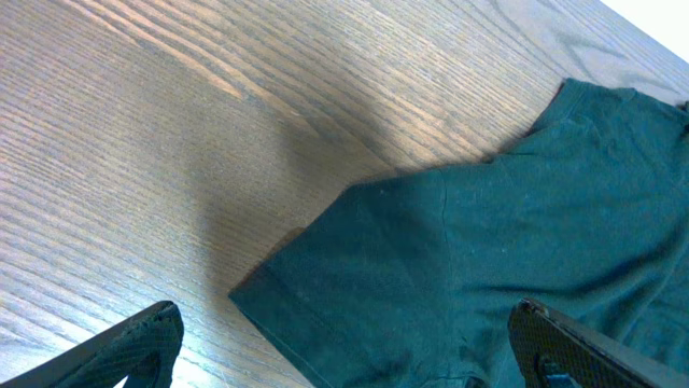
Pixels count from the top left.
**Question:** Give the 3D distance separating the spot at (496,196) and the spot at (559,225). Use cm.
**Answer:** about 7.2 centimetres

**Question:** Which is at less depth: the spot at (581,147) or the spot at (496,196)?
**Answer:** the spot at (496,196)

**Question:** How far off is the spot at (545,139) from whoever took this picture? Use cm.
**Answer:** about 33.8 centimetres

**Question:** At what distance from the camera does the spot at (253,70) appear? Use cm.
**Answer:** about 25.9 centimetres

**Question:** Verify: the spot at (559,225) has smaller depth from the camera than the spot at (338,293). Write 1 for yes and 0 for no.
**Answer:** 0

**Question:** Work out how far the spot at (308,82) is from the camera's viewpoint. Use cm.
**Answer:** about 27.2 centimetres

